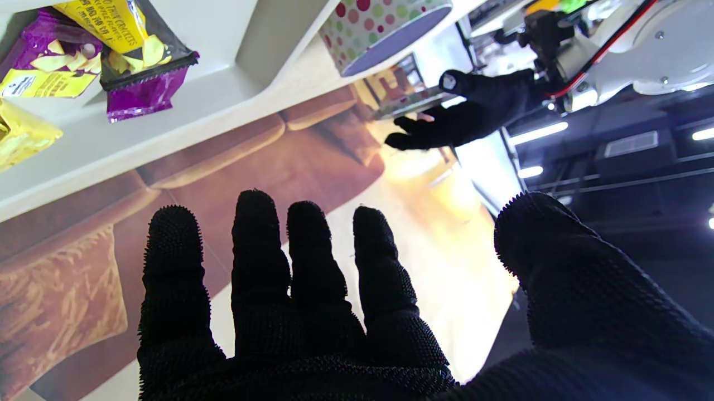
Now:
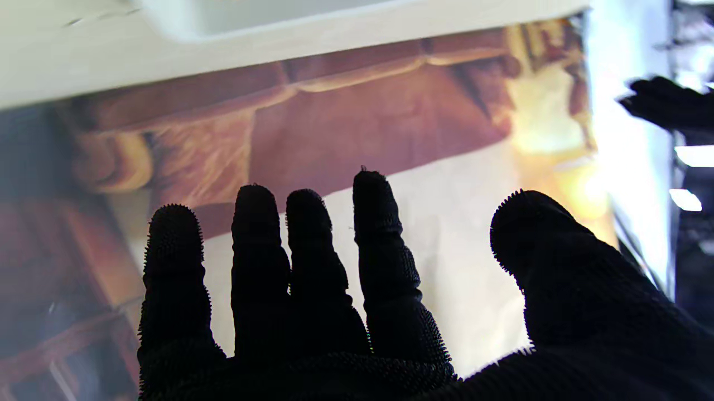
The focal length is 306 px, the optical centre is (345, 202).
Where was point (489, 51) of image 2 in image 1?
[342, 105]
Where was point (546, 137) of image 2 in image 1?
[413, 163]
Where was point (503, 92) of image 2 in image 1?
[367, 135]
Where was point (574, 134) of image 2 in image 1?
[435, 153]
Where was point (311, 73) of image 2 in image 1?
[170, 170]
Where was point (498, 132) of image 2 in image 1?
[373, 172]
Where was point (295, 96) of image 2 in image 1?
[159, 195]
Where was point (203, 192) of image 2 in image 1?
[69, 341]
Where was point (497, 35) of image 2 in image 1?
[345, 91]
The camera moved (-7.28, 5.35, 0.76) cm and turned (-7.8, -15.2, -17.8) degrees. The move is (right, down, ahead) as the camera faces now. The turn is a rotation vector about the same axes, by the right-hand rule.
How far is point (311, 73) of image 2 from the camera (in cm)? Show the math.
Match in image 1: (170, 170)
Lens distortion: small
Without the rotation = (170, 170) rotated by (7.8, 15.2, 17.8) degrees = (283, 96)
Disparity in x = 283 - 311 = -28 px
Pixels from centre = 283 - 345 = -62 px
Depth = (focal length · move right - pixels from centre · move ahead) / disparity = (306 · (-7.28) - (-62) · 0.76) / (-28) = (-2227.68 - (-47.12)) / (-28) = -2180.56 / (-28) = 77.9 cm
